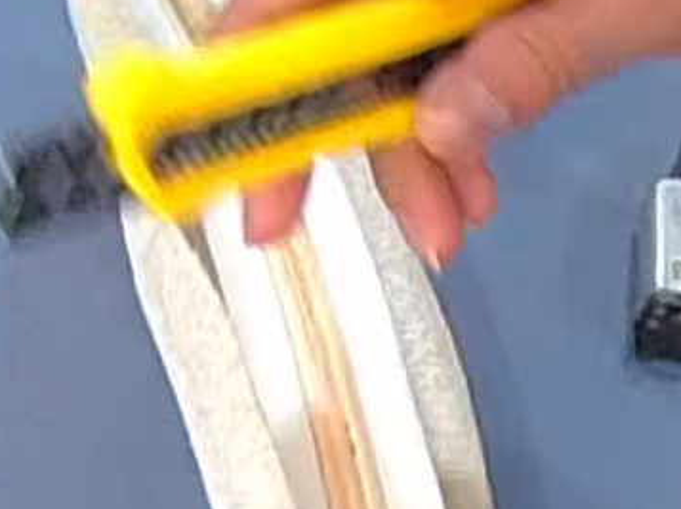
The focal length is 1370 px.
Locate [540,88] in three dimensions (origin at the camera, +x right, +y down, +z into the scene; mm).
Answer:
(42, -35, 288)

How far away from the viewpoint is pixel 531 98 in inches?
11.37

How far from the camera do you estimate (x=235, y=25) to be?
10.96 inches

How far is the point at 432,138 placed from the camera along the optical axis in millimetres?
294

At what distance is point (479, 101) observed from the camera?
0.953 ft

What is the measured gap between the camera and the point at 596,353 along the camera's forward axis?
0.648 metres

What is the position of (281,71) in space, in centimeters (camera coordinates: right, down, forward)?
(-1.1, -3.5, 26.9)

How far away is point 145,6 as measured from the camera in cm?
51.4

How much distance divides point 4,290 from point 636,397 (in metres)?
0.309

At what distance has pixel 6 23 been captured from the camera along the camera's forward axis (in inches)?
30.50

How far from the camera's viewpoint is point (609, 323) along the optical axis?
2.267ft

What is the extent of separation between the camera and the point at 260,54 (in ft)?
0.877

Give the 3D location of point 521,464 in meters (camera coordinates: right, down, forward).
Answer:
(0.081, 0.093, 0.601)
